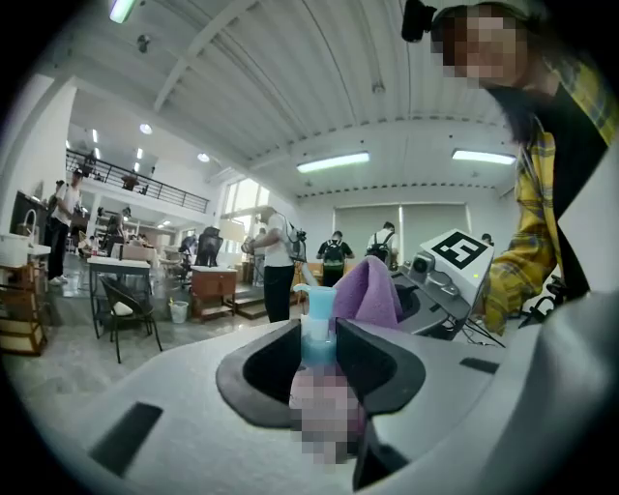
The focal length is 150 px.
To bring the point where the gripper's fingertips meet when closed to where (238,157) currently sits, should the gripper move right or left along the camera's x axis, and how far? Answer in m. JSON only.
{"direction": "left", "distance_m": 1.451}

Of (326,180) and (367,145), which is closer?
(367,145)

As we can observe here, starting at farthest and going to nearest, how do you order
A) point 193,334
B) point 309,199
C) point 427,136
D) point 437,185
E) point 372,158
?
point 309,199 → point 437,185 → point 372,158 → point 427,136 → point 193,334

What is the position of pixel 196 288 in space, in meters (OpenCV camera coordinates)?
(-1.604, 0.559, 1.623)

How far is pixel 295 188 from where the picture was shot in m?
3.78

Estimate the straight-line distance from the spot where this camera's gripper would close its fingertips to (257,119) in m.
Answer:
2.55

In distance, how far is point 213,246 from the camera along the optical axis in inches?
85.83

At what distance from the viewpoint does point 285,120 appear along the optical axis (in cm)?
166.9

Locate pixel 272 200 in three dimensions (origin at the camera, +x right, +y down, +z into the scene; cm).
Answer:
(-149.9, -161.7, 482.2)

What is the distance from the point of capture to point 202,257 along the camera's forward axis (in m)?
2.03

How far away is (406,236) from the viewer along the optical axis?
323.5cm

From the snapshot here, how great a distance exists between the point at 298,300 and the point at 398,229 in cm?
296.5

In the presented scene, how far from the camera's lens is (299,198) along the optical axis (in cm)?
437.6

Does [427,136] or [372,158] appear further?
[372,158]

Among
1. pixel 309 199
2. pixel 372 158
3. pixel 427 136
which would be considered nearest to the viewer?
pixel 427 136

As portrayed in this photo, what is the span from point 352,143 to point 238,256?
435.4cm

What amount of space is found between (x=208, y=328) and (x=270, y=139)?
2951 mm

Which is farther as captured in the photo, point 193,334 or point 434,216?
point 434,216

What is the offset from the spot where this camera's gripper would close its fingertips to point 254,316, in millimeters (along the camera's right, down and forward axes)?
(-969, 1046, 1985)

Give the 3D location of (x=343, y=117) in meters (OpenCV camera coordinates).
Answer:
(0.380, -1.763, 1.583)

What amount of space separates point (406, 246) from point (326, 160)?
2.68m

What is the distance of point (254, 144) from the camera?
7.002ft

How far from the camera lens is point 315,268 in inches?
146.84

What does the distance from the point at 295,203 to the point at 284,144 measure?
2106mm

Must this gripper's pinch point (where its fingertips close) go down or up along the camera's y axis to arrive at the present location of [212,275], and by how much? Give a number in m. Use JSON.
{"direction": "down", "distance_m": 0.329}

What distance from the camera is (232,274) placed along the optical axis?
2054 mm

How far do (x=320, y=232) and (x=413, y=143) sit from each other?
293.2 cm
